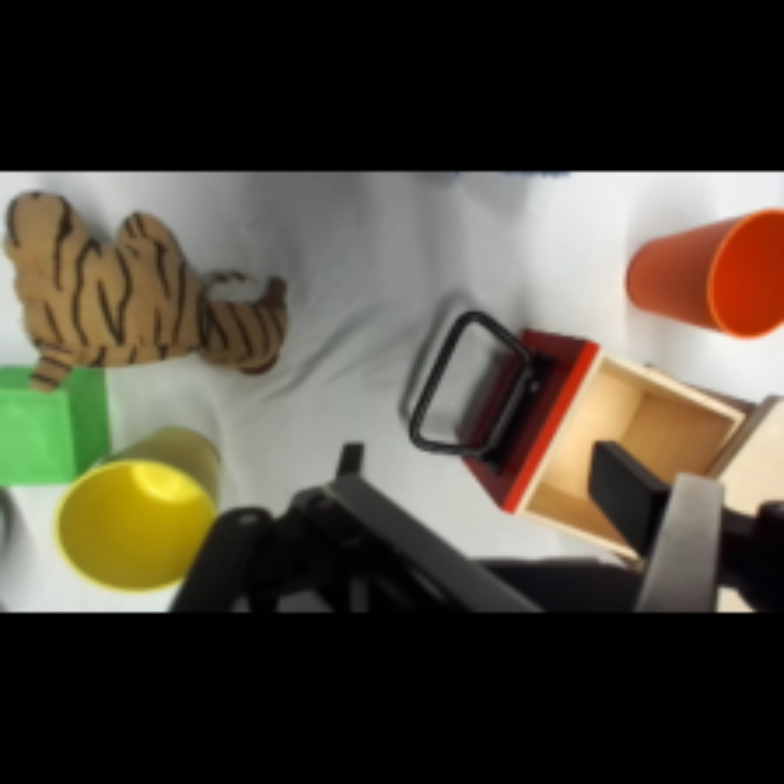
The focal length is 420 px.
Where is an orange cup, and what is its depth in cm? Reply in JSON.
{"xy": [729, 274], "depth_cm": 31.6}
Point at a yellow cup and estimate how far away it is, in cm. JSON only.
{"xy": [138, 523], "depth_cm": 27.5}
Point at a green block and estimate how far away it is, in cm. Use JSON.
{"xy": [43, 439], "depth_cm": 23.2}
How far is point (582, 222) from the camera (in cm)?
32.2
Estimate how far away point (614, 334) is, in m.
0.351
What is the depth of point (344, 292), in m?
0.295
